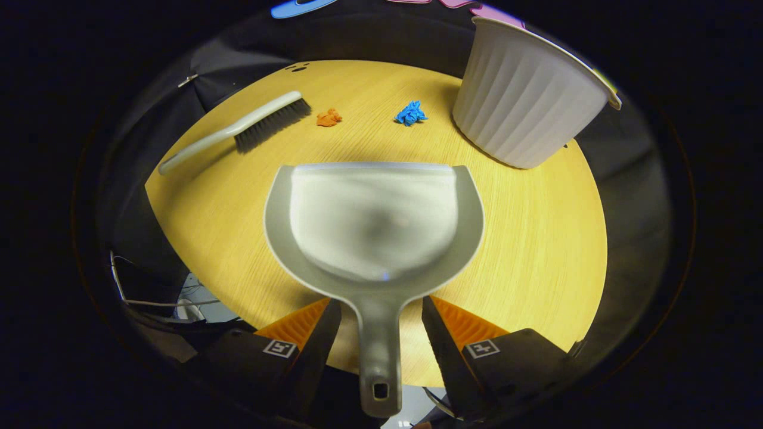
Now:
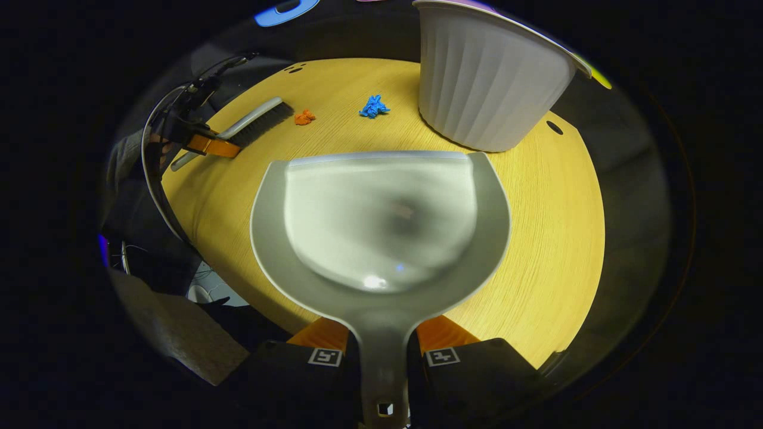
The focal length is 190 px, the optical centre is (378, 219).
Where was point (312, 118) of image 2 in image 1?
[339, 119]
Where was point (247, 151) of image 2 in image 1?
[257, 151]
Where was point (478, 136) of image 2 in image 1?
[519, 154]
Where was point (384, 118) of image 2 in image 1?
[421, 127]
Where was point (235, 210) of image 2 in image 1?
[247, 227]
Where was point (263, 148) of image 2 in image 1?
[279, 151]
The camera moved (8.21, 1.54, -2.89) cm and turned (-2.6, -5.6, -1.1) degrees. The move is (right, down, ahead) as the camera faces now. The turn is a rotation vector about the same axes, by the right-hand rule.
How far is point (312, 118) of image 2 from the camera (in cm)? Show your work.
Same point in image 1: (339, 119)
Lens distortion: too large to triangulate
Estimated depth ≈ 27.0 cm
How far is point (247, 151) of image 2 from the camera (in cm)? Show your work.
Same point in image 1: (257, 151)
Lens distortion: too large to triangulate
Estimated depth ≈ 26.6 cm
